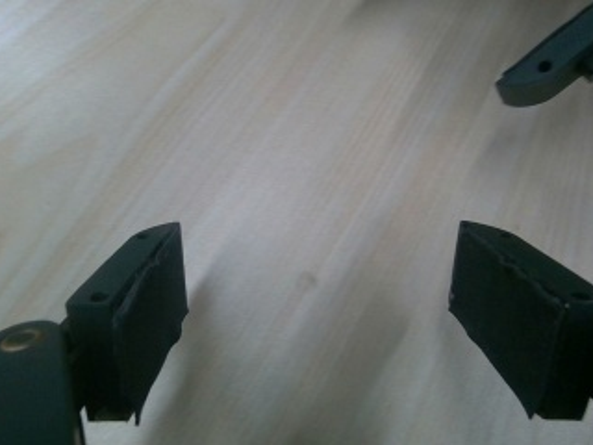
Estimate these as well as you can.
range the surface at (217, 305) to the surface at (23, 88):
11 centimeters
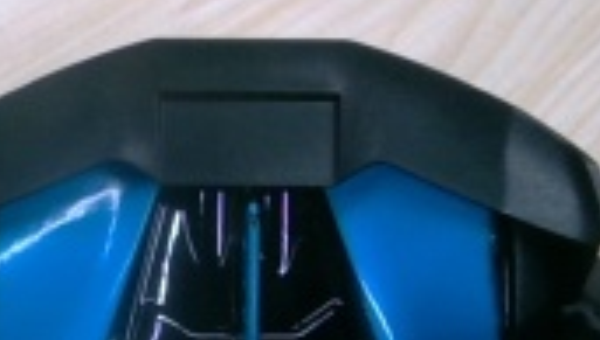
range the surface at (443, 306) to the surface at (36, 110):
4 centimeters
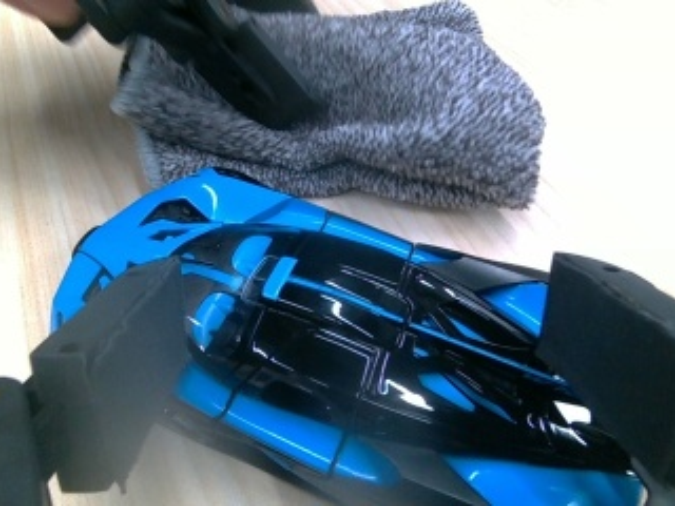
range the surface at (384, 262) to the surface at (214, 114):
8 centimeters
